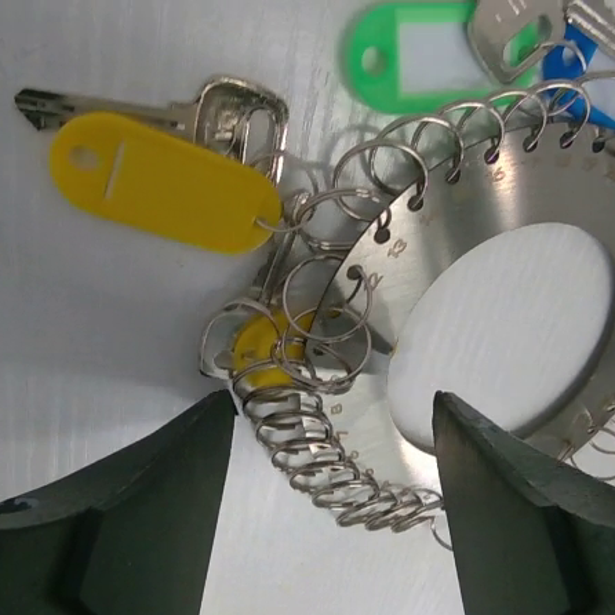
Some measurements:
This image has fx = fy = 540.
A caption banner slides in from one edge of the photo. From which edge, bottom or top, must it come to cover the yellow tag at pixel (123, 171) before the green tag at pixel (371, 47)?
bottom
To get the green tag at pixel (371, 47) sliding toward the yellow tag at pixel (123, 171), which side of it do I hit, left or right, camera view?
right
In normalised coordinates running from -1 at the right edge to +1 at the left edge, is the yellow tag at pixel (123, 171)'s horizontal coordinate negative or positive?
positive
